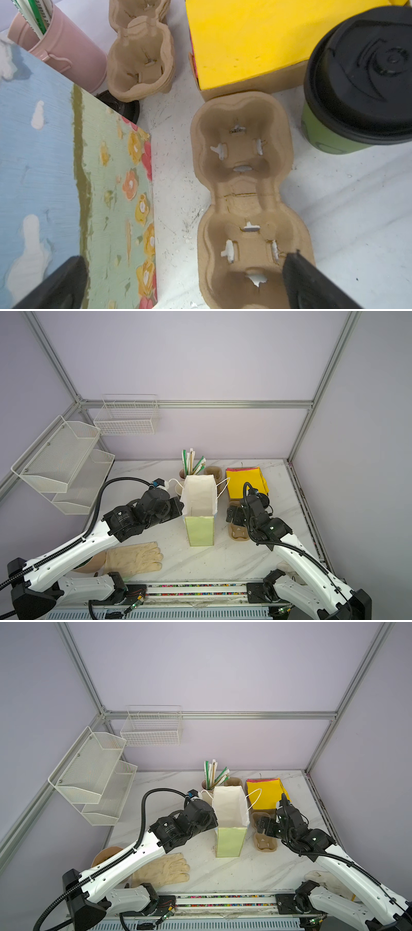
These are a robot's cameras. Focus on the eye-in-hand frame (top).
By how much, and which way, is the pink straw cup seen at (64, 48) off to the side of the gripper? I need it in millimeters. left by 168
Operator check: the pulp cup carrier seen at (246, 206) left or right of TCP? right
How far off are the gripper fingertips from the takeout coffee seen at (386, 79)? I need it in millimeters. 157
